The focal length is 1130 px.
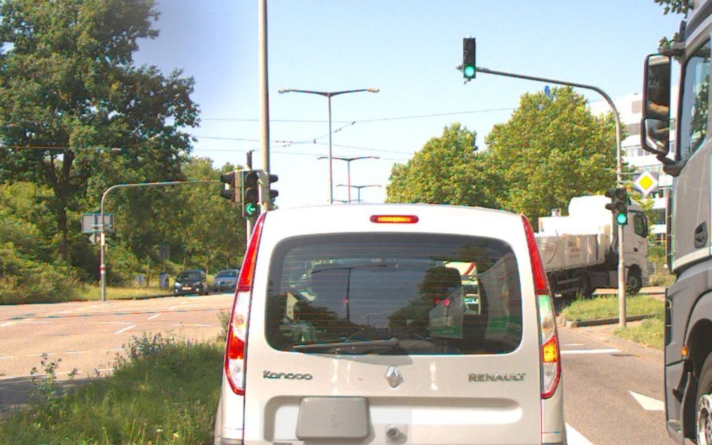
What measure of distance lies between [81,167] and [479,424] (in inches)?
2877

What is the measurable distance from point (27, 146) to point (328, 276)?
227 feet

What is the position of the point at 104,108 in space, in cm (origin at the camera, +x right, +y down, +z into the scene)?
(-1696, -730, 7690)

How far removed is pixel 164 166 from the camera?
7671 cm

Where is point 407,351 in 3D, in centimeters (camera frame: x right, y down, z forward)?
(24, 56, 520)

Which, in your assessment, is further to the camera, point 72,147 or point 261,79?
point 72,147

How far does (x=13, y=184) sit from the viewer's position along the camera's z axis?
245 feet

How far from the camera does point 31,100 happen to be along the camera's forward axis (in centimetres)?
6834

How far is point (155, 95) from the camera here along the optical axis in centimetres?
7379

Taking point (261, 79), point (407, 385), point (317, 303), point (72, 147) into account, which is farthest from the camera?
point (72, 147)

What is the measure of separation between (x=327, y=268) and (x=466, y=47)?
681 inches

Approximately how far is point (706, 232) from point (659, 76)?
1.18m

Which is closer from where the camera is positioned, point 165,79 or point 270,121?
point 270,121

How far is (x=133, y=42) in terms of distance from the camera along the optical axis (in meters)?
72.7

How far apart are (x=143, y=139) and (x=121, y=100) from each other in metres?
8.34

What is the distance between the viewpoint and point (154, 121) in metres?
73.4

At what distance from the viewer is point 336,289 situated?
280 inches

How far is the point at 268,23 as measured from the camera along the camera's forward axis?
24.1m

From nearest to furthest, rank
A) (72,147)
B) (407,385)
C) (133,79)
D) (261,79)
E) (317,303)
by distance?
(407,385), (317,303), (261,79), (72,147), (133,79)

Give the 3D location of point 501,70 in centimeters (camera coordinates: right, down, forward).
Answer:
(314, -312, 2458)

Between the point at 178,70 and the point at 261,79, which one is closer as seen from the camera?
the point at 261,79

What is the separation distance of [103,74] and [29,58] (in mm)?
6275

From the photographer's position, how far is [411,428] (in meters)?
5.22
